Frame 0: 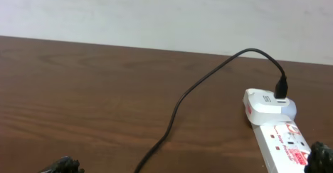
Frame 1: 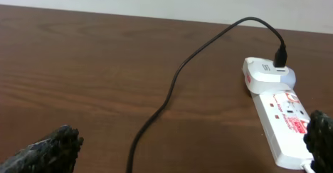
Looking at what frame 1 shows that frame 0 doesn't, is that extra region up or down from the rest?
down

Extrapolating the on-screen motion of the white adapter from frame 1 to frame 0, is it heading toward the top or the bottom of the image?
the bottom

